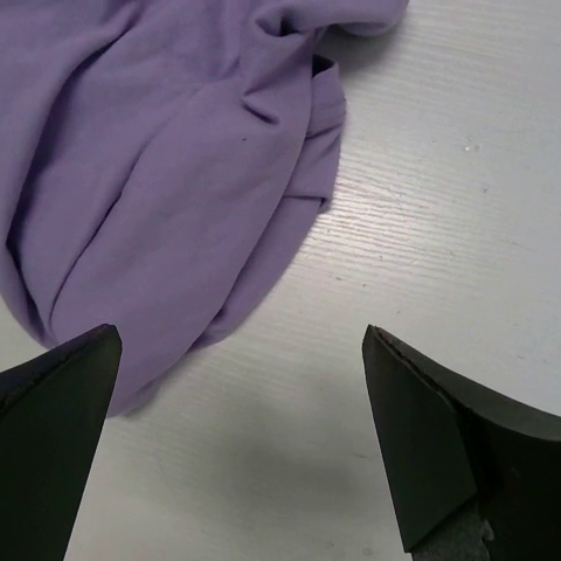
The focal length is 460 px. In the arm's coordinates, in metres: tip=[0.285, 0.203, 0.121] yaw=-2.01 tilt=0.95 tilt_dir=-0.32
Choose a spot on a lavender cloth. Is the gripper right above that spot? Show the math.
Lavender cloth: pixel (136, 152)
Where the gripper would land: (278, 328)
Gap right in the image ~ -0.061 m
Gap up in the image ~ 0.083 m
Image right, in the arm's axes = (cos(yaw), sin(yaw)) = (cos(-2.01), sin(-2.01)) = (-0.425, -0.905)
Image up, in the arm's axes = (-sin(yaw), cos(yaw)) = (0.905, -0.425)
Move = gap right * image right + gap up * image up = -0.061 * (-0.425, -0.905) + 0.083 * (0.905, -0.425) = (0.101, 0.020) m
Goal = tip + move = (0.285, 0.203) + (0.101, 0.020) = (0.386, 0.223) m
Length of the move = sqrt(0.101**2 + 0.020**2) = 0.103 m
Lined up (within 0.02 m)? 0.103 >= 0.02, so no
